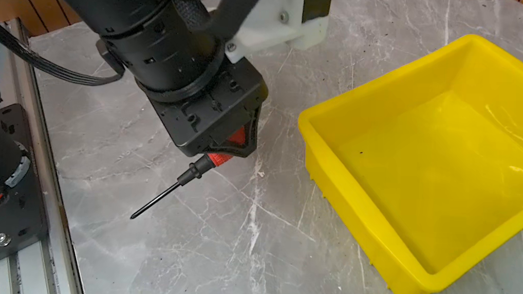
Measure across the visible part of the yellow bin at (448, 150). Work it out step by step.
Actual size ≈ 18.2 cm
Edge pixels: (402, 67), (521, 229)
Apparent size = √((521 − 402)² + (229 − 67)²) = 201 px
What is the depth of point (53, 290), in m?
0.321
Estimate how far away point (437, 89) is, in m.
0.420
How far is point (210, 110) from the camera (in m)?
0.220
